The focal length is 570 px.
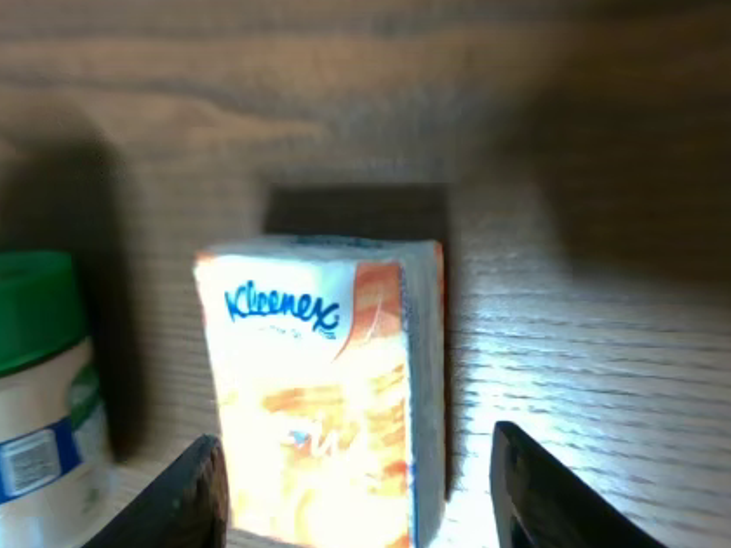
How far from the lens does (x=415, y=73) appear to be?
0.128 meters

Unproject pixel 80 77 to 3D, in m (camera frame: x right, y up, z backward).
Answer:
(-0.085, 0.059, -0.165)

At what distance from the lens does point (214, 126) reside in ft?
0.495

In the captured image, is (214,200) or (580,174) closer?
(580,174)

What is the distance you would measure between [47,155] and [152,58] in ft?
0.176

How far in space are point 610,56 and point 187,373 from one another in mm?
143

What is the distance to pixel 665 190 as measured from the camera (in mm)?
115

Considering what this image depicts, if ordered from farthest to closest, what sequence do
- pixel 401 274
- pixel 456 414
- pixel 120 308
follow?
1. pixel 120 308
2. pixel 456 414
3. pixel 401 274

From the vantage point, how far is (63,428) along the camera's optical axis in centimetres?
15.5

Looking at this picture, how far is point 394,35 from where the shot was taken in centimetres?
12.8

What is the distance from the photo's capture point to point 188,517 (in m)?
0.074

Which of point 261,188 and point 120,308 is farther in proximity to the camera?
point 120,308

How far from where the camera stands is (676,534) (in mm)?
130

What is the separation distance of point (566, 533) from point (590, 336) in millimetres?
71

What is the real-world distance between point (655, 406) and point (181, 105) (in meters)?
0.139

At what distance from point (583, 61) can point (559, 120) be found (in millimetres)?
12

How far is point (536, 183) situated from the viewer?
0.405 feet

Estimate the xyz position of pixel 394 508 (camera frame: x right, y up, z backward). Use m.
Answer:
(0.006, -0.050, -0.121)

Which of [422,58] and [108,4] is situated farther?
[108,4]

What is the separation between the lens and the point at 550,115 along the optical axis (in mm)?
119

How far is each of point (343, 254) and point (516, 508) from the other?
0.195 ft

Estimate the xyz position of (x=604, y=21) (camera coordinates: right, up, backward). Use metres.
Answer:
(0.047, 0.050, -0.112)

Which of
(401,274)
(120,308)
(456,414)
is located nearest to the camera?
(401,274)
